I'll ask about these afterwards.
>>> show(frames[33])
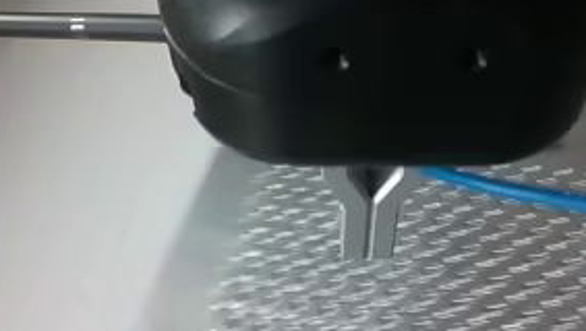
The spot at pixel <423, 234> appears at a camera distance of 41 centimeters.
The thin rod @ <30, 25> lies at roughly 76 centimeters from the camera.
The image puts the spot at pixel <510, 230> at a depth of 40 centimeters.
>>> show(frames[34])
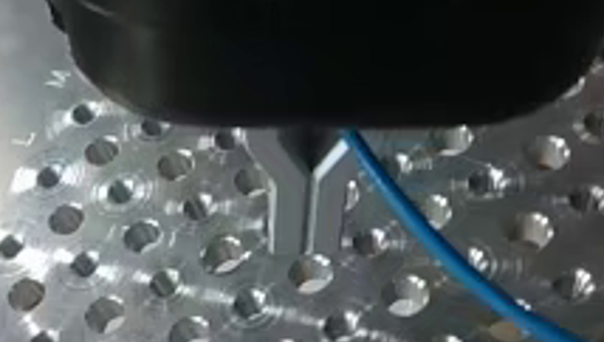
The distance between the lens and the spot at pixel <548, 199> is 18 centimeters.
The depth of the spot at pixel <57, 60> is 23 centimeters.
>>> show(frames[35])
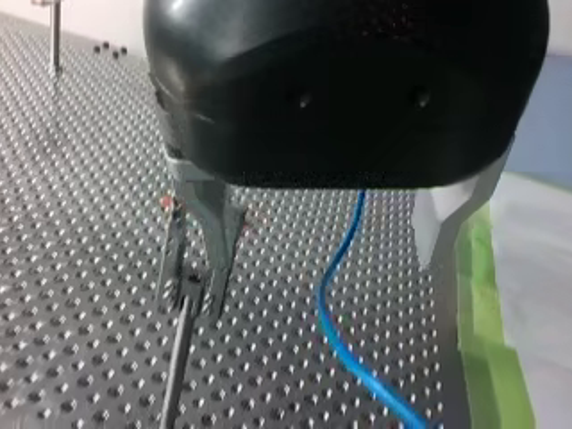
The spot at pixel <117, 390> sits 33 centimeters from the camera.
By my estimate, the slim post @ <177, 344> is 27 centimeters from the camera.
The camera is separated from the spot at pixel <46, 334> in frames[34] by 18 centimeters.
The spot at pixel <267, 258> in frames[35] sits 49 centimeters from the camera.
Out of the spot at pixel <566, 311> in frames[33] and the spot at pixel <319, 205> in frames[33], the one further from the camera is the spot at pixel <319, 205> in frames[33].
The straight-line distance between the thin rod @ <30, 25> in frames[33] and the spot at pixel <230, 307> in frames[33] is 50 centimeters.
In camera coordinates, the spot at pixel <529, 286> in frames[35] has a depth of 56 centimeters.
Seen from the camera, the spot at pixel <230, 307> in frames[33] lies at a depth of 42 centimeters.
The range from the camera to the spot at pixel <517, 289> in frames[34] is 17 centimeters.
